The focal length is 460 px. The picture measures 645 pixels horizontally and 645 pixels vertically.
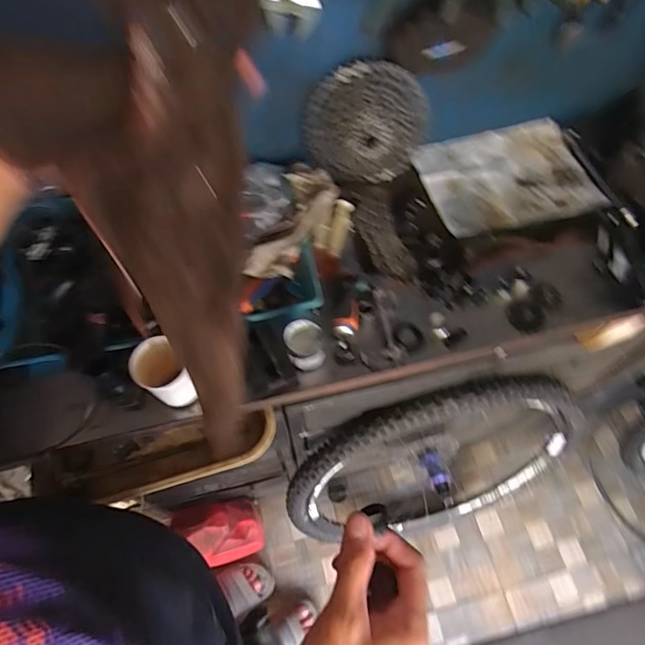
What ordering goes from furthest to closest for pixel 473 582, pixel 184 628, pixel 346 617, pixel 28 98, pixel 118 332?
1. pixel 473 582
2. pixel 118 332
3. pixel 28 98
4. pixel 184 628
5. pixel 346 617

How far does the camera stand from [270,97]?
2.435ft

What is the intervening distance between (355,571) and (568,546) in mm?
1339

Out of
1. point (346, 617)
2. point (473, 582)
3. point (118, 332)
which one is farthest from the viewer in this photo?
point (473, 582)

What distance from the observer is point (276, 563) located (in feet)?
4.321

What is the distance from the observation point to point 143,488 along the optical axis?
659 mm

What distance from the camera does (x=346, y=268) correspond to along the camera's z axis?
72.6cm

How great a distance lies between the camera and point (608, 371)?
3.442 feet

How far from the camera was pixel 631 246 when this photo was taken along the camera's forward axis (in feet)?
2.407

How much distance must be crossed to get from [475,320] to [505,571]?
998 mm

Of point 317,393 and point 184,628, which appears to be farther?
point 317,393

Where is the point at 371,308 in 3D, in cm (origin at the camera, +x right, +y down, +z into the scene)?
(7.3, -2.0, 67.7)

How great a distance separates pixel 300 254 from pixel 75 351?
0.351 m

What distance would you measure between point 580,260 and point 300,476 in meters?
0.651

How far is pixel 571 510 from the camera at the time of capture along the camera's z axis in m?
1.387

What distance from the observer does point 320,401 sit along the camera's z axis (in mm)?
757

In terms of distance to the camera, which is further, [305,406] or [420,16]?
[305,406]

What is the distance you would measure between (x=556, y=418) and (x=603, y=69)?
0.693 m

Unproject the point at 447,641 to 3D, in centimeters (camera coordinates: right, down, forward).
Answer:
(33.9, 86.5, 123.5)

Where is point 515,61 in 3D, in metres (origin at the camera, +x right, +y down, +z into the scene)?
(0.298, -0.402, 0.702)

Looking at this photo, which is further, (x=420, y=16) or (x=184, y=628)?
(x=420, y=16)

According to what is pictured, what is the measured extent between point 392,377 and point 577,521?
3.656 ft

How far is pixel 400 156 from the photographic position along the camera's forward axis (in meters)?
0.789
